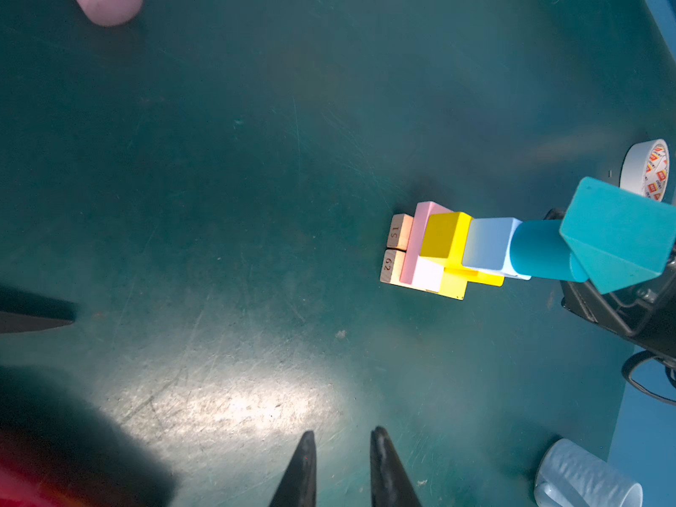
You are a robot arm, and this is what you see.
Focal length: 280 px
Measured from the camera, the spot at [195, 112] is 166 mm away.
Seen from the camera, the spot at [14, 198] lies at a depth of 134 mm.
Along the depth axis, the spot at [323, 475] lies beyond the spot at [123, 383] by 62 mm.
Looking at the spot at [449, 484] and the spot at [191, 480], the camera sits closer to the spot at [191, 480].
